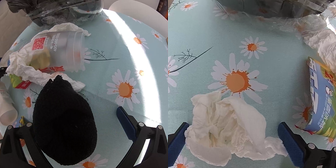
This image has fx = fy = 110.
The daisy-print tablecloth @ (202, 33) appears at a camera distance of 13.3 centimeters.
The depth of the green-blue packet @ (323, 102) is 8.7 centimeters.
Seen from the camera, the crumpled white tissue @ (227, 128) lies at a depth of 8.7 centimeters.
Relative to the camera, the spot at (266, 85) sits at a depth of 12.5 centimeters.
